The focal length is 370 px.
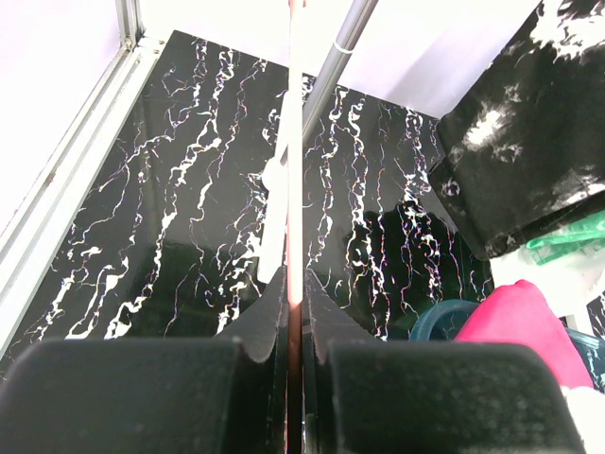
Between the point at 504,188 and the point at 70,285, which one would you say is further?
the point at 504,188

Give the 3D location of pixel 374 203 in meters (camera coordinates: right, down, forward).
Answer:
(0.122, -0.046, 0.635)

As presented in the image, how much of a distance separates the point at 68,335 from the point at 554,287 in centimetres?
71.1

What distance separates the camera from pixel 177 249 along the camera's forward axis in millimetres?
497

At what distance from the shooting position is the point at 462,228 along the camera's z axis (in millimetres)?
556

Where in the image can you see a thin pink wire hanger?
[295,142]

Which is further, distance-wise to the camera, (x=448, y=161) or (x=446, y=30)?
(x=446, y=30)

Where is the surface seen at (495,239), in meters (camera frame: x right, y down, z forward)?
(0.258, 0.013, 0.493)

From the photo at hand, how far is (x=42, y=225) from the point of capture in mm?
462

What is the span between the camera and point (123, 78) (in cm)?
62.9

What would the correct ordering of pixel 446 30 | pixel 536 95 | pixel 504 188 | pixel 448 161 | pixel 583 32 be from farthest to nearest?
pixel 446 30, pixel 448 161, pixel 504 188, pixel 536 95, pixel 583 32

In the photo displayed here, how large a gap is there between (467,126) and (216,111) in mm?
402

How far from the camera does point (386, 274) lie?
1.882ft

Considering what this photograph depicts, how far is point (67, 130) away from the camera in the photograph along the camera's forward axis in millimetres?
557

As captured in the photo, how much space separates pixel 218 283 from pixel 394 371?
0.478 meters

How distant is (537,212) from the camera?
438mm

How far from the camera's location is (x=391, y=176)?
2.227 feet

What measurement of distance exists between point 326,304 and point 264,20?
0.692 meters
